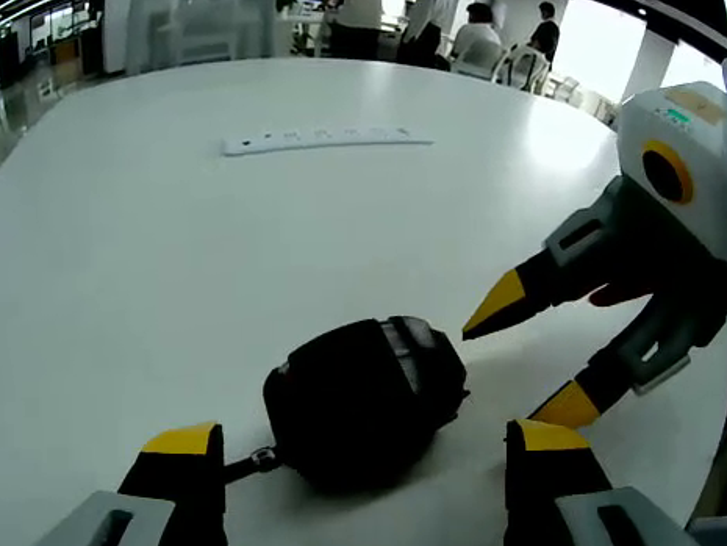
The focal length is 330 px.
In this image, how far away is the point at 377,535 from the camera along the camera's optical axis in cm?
12.9

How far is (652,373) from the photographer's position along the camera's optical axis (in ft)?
0.34

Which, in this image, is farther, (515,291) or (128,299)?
(128,299)

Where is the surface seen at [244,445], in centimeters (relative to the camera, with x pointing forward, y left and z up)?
(15.2, 6.3, -9.1)

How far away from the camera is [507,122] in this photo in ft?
2.05

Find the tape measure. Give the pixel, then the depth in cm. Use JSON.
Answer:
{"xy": [368, 402], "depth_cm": 11.1}

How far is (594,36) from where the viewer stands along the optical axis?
3070 mm

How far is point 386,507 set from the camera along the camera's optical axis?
141 mm

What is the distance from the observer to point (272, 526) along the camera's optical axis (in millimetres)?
125

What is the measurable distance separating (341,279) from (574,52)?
559.3cm

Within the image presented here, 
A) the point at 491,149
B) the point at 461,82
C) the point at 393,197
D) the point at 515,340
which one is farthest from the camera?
the point at 461,82

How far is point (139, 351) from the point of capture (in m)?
0.17

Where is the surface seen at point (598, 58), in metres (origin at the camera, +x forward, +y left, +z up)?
(3.215, -3.430, 3.145)

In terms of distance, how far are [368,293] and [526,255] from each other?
172 mm

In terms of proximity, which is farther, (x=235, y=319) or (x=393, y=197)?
(x=393, y=197)

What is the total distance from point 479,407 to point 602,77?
17.936ft

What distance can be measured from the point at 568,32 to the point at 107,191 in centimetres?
581.3

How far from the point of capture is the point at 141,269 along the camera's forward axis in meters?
0.21
